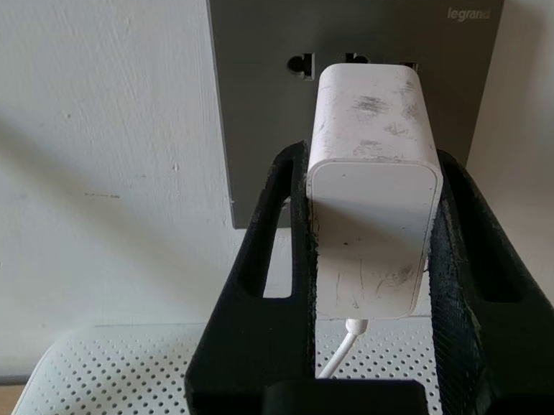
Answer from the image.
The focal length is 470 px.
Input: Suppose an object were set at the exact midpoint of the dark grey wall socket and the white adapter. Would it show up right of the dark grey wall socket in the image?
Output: Yes.
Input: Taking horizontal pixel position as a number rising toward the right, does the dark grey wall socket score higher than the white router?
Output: Yes.
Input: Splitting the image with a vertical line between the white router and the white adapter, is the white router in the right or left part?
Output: Left.
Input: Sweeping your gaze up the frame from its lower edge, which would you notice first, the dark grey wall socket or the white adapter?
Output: The white adapter.
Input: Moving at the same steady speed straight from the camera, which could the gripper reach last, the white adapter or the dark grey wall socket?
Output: The dark grey wall socket.
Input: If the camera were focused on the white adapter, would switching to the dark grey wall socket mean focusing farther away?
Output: Yes.
